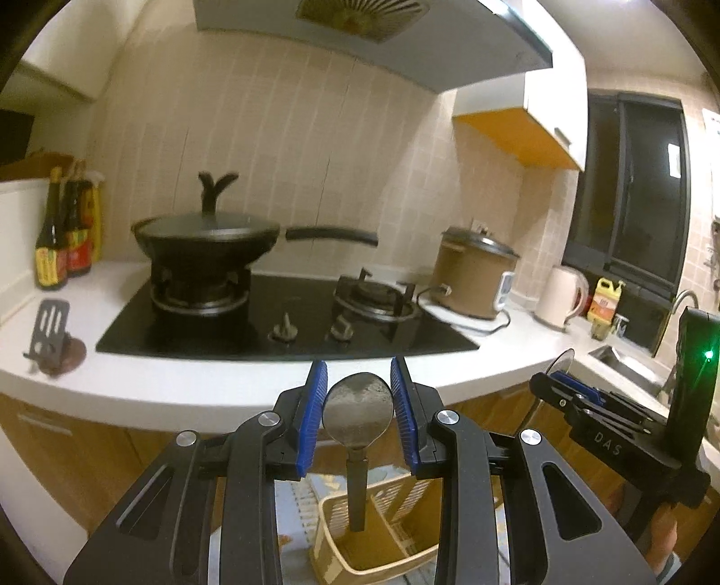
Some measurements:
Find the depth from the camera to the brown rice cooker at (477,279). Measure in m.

0.752 metres

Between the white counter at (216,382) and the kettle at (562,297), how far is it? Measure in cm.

110.0 centimetres

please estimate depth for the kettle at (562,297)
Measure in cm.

84.6 centimetres

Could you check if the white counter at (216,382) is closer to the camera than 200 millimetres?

No

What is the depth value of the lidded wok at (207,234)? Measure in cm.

36.9 centimetres

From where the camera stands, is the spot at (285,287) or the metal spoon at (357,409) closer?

The metal spoon at (357,409)

